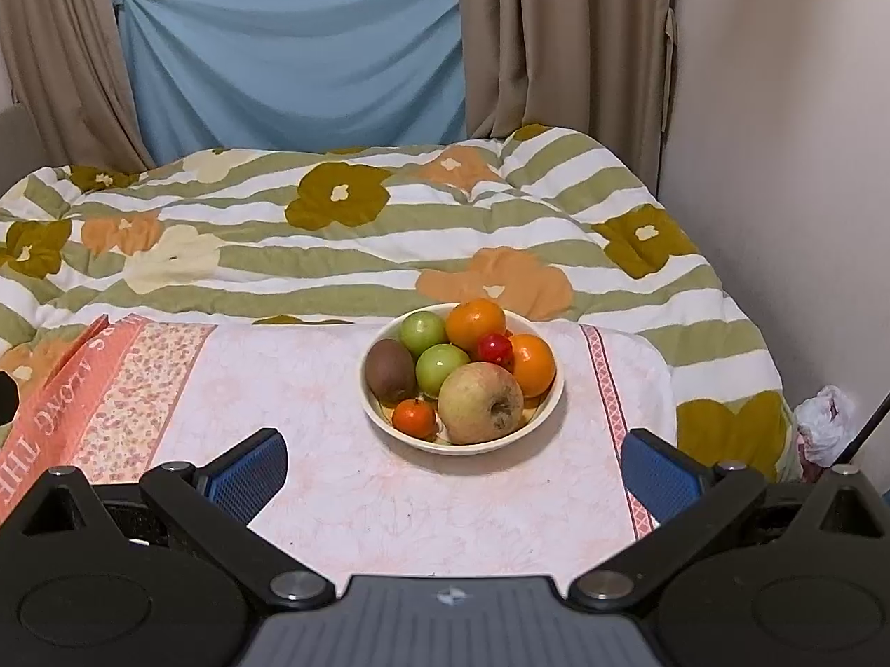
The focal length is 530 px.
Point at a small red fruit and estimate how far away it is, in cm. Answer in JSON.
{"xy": [494, 348], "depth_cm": 46.4}
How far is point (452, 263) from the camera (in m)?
1.005
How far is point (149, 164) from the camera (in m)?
1.535
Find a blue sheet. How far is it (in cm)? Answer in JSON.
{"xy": [350, 57], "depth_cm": 149.4}
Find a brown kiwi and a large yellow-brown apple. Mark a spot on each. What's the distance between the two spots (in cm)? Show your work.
Brown kiwi: at (389, 367), depth ≈ 49.2 cm
Large yellow-brown apple: at (478, 399), depth ≈ 42.0 cm
Difference across the image ≈ 8.2 cm
Depth difference = 49.2 - 42.0 = 7.2 cm
Total distance = sqrt(difference across the image^2 + depth difference^2) = sqrt(8.2^2 + 7.2^2) = 10.9 cm
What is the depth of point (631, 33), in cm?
130.7
